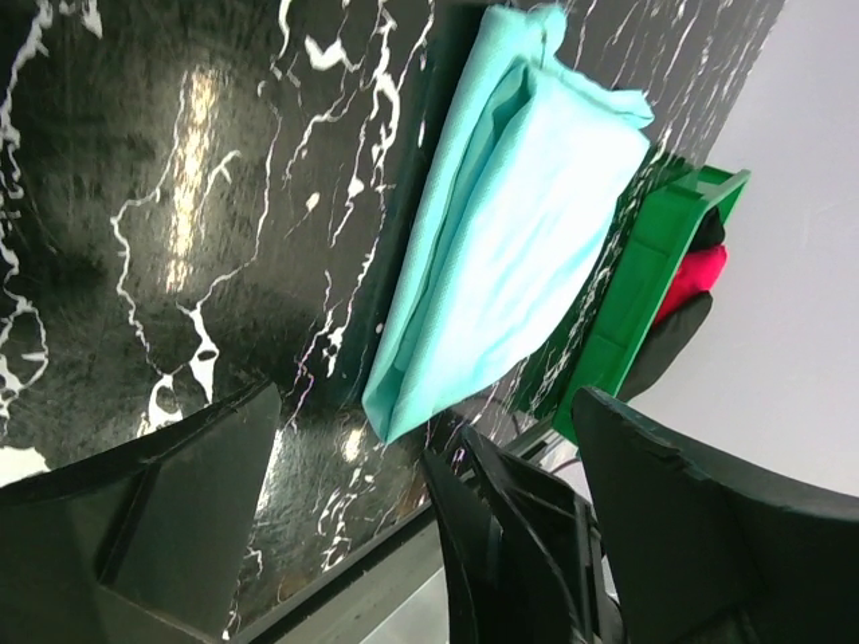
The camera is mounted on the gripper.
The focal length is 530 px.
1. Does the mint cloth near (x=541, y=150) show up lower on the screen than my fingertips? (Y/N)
N
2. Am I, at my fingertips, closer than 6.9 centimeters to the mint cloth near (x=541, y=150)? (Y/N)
N
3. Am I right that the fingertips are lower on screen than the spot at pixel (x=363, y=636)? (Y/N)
N
